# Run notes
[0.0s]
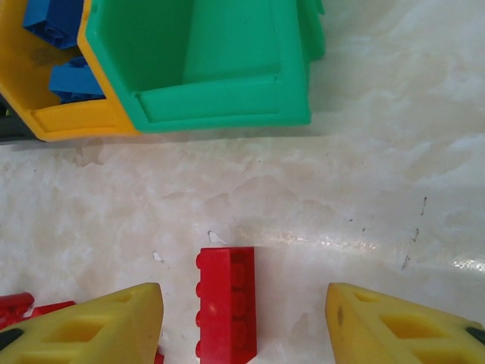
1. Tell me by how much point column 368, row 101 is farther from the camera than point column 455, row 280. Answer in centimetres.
Approx. 3 centimeters.
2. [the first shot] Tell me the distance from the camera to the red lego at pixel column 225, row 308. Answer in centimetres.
Approx. 16 centimeters.
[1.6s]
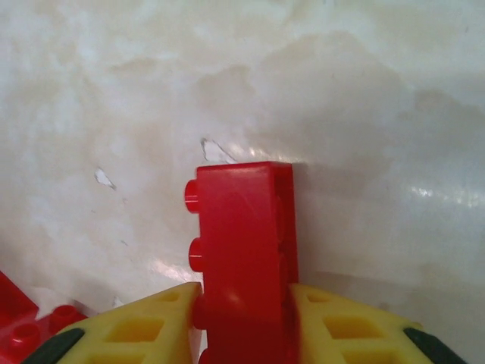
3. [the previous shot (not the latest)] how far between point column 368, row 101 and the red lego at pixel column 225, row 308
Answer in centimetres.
Approx. 14 centimeters.
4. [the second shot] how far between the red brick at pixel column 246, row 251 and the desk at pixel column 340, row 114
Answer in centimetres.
Approx. 5 centimeters.
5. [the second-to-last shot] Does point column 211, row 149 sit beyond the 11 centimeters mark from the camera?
Yep.
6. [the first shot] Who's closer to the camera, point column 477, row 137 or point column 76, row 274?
Point column 477, row 137.
